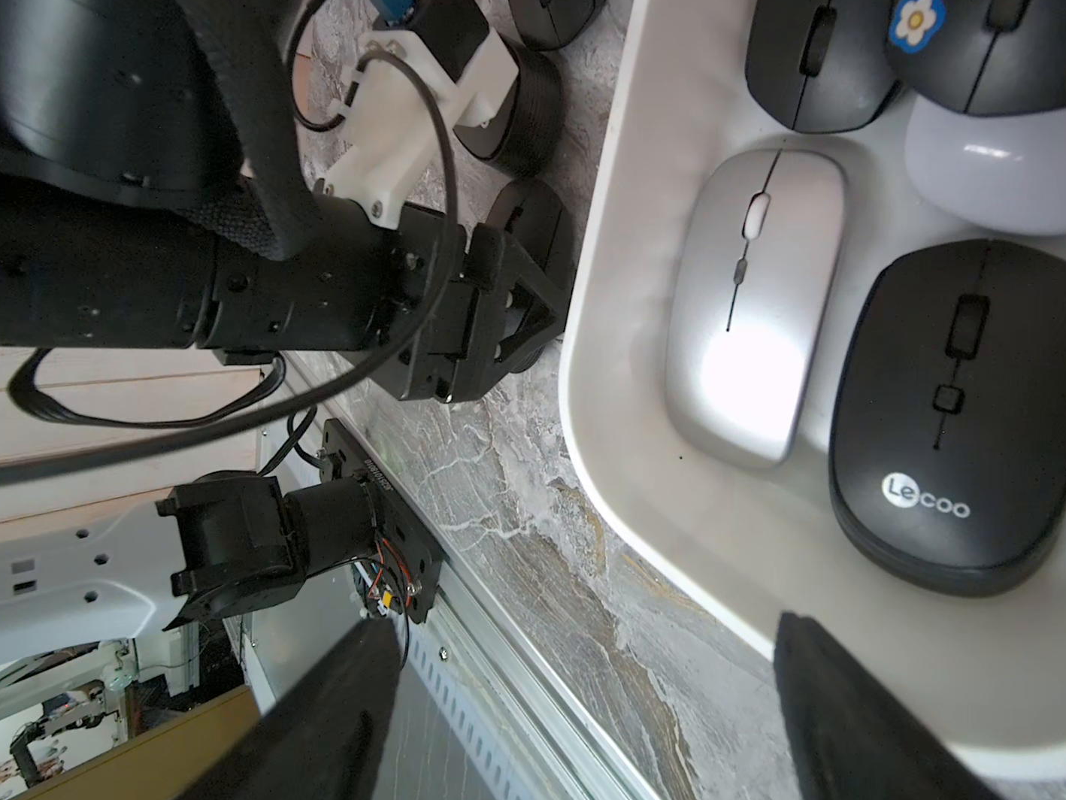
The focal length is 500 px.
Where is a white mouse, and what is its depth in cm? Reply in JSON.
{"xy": [1047, 172], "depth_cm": 13.0}
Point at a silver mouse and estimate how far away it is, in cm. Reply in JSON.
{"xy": [766, 225], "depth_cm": 17.1}
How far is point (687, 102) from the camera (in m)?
0.18
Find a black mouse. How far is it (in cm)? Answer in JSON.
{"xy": [967, 401], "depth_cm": 13.4}
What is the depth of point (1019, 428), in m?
0.13
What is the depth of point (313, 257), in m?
0.17
